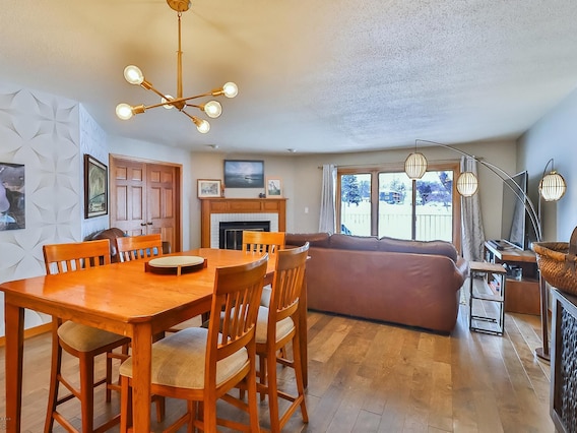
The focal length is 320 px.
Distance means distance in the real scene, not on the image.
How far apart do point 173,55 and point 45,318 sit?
279 cm

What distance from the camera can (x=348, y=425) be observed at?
180 centimetres

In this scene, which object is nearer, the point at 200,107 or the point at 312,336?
the point at 200,107

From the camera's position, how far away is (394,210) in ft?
21.0

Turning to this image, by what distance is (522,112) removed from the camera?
380cm

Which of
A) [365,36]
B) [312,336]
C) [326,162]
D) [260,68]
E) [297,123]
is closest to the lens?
[365,36]

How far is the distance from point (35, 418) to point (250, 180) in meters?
5.35

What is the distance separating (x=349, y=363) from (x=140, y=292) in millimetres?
1780

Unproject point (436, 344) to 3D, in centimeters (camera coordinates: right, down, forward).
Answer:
(130, 112, 290)

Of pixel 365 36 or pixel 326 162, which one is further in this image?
pixel 326 162

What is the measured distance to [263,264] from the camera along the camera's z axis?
136 cm

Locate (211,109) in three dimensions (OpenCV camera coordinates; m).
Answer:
(-0.45, -0.62, 1.85)

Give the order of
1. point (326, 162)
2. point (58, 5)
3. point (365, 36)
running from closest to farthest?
point (58, 5)
point (365, 36)
point (326, 162)

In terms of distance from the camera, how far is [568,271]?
1.40 meters

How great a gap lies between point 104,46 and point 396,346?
3.22 meters

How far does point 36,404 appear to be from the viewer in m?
1.91

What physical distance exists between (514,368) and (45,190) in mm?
4302

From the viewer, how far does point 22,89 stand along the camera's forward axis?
111 inches

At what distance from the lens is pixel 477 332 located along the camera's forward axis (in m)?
3.13

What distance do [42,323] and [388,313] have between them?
11.2 feet

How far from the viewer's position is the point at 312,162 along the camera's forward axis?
6.97 meters

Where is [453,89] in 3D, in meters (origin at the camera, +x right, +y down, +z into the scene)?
(1.51, -1.16, 3.03)

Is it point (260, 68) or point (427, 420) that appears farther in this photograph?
point (260, 68)
